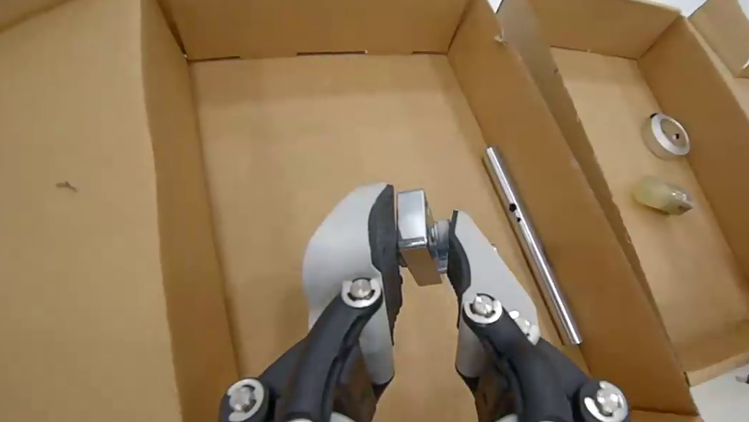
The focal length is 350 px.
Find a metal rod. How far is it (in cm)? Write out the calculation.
Position in the image: (501, 177)
Opposite edges: (488, 148), (575, 344)
Apparent span = √((575 - 488)² + (344 - 148)²) = 214 px
Physical span ≈ 15.0 cm
Depth = focal length × physical span / apparent span = 350 × 15.0 / 214 = 24.5 cm
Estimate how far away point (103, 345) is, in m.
0.114
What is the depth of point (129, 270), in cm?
12.1
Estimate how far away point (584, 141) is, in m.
0.222
